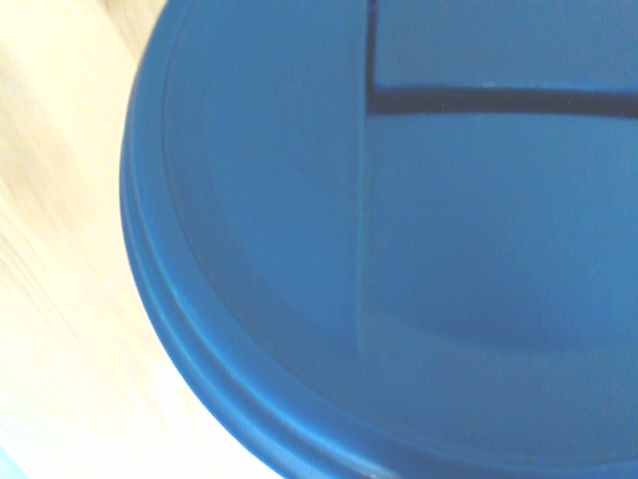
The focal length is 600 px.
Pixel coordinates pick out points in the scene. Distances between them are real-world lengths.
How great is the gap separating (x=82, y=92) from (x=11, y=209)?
0.273 feet

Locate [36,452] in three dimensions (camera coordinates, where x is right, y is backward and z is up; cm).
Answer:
(-19.6, -42.1, -15.1)

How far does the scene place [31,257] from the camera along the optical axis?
1.246ft

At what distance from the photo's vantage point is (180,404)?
0.433 m

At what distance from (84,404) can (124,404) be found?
1.02 inches

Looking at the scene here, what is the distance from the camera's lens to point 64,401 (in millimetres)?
414

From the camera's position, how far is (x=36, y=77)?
35.1 centimetres

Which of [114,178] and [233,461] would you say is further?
[233,461]

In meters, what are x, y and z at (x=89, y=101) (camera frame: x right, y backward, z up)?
(-0.137, -0.361, 0.079)

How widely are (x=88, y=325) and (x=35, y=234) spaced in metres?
0.069

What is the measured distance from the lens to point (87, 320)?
1.311ft

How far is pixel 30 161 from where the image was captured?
36.3 cm

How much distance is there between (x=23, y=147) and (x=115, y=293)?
10.6 centimetres

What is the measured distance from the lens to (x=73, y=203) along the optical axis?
37.5 centimetres

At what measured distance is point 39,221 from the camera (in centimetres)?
37.4

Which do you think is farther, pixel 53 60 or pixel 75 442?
pixel 75 442

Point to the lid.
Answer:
(400, 250)
